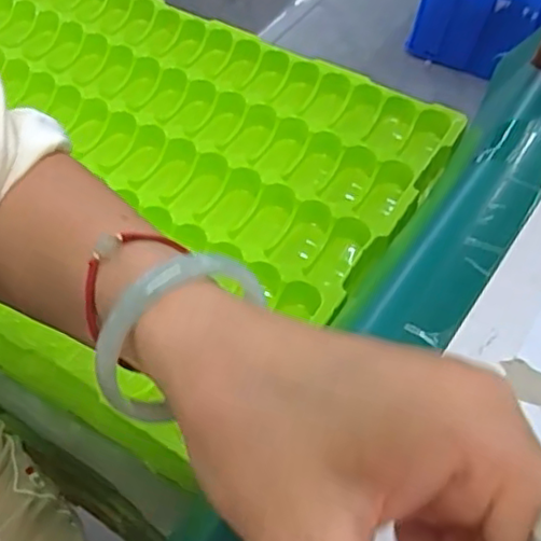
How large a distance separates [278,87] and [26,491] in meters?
0.444

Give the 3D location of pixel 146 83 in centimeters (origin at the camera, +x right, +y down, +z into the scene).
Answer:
(-12.4, -18.0, 63.8)

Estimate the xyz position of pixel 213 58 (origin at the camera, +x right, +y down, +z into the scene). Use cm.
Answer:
(-6.2, -21.3, 68.0)

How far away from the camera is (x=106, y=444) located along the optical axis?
42.7 cm

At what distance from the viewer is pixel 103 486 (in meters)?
0.486

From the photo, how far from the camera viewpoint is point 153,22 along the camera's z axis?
2.283 feet

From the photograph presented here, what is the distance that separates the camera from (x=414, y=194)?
0.548 meters

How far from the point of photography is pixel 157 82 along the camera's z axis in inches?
24.87

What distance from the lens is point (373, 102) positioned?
0.628 m

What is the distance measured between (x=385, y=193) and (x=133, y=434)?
30.4 centimetres

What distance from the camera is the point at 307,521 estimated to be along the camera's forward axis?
14.7cm

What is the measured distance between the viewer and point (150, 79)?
634mm

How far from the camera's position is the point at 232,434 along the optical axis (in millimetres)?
157

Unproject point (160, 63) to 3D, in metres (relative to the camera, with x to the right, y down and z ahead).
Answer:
(-0.108, -0.194, 0.624)

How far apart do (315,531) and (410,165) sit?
451mm
